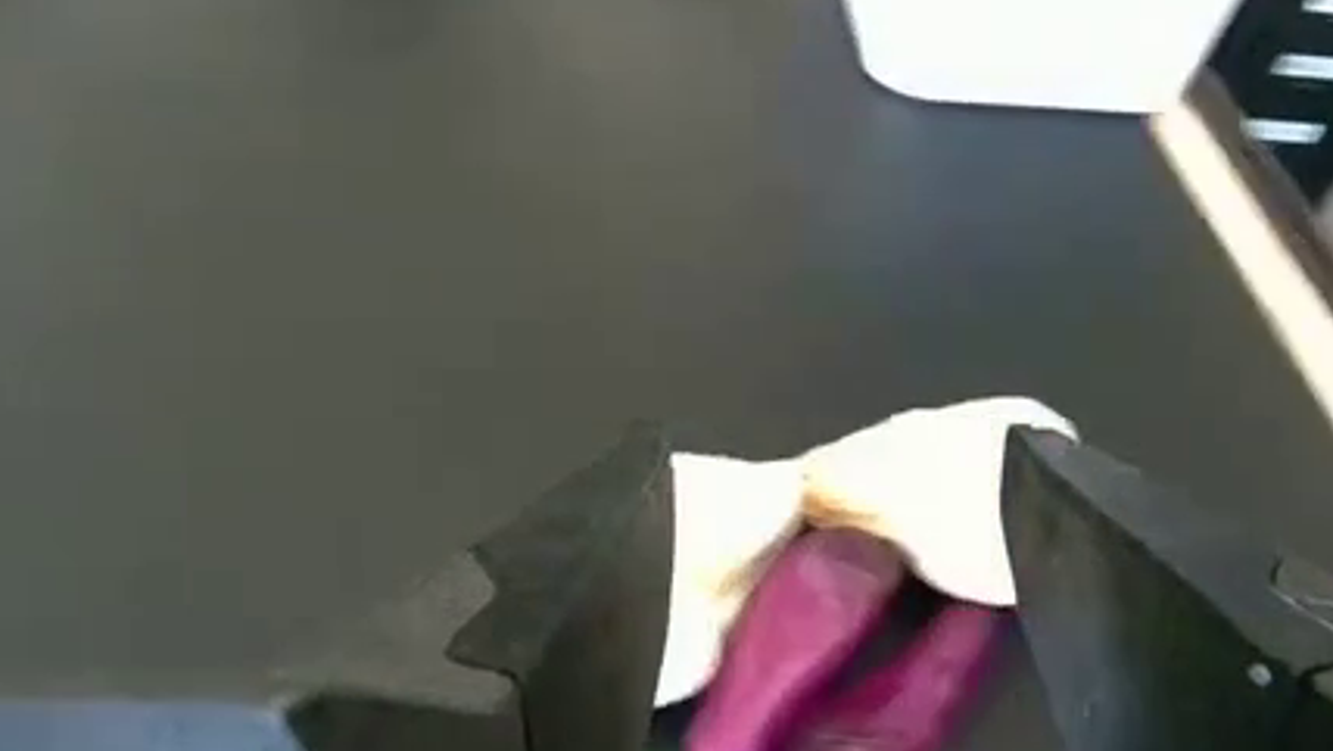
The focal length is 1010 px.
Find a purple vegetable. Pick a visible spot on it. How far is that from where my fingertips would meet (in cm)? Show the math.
Where the fingertips would meet: at (843, 470), depth: about 11.0 cm
Purple vegetable: at (836, 574), depth: about 19.4 cm
Ahead = object depth - fingertip depth = 19.4 - 11.0 = 8.4 cm
Right of the fingertips: about 0.6 cm
Down from the fingertips: about 3.5 cm
Straight-line distance = sqrt(ahead^2 + right^2 + down^2) = sqrt(8.4^2 + 0.6^2 + 3.5^2) = 9.1 cm
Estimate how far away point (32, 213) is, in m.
0.279
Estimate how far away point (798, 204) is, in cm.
32.3
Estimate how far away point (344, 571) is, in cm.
21.2
